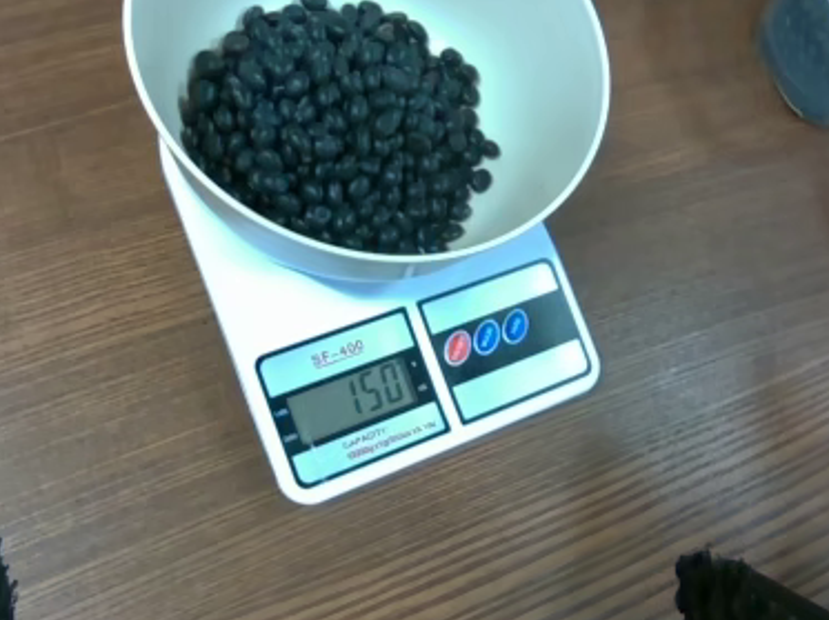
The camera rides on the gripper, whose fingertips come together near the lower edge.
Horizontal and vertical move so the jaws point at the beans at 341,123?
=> The offset is 0.008 m to the left and 0.024 m up.
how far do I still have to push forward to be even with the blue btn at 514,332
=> Around 0.212 m to go.
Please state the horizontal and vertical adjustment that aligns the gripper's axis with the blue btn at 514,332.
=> The in-plane displacement from the gripper axis to the blue btn at 514,332 amounts to 0.066 m to the right and 0.065 m down.
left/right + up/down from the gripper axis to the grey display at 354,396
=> The in-plane displacement from the gripper axis to the grey display at 354,396 amounts to 0.003 m to the left and 0.079 m down.
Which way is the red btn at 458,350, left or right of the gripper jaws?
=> It's right for the red btn at 458,350.
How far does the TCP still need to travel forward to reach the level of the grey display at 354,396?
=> 0.181 m ahead.
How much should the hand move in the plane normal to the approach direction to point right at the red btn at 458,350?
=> Aligning the claw with the red btn at 458,350 in the end effector's frame takes 0.041 m to the right and 0.068 m down.
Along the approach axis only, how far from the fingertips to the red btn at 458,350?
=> Close to 0.202 m.
